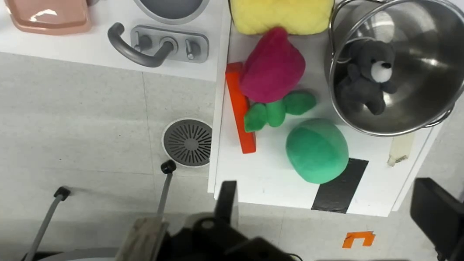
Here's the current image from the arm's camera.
Q: What distance is the steel pot at column 425, row 26 from the camera at, in centimetres?
A: 29.0 centimetres
Q: Does the green ball at column 316, row 142 fit in 2.6 centimetres of space side to side? True or false?
A: false
Q: what's the real distance the magenta plush at column 273, row 68 to the green ball at column 316, row 142
Use centimetres.
A: 8.9 centimetres
Q: Depth reading at the magenta plush at column 273, row 68, in centimetres?
A: 26.8 centimetres
Q: What's the actual width across the magenta plush at column 273, row 68, in centimetres?
A: 4.9 centimetres
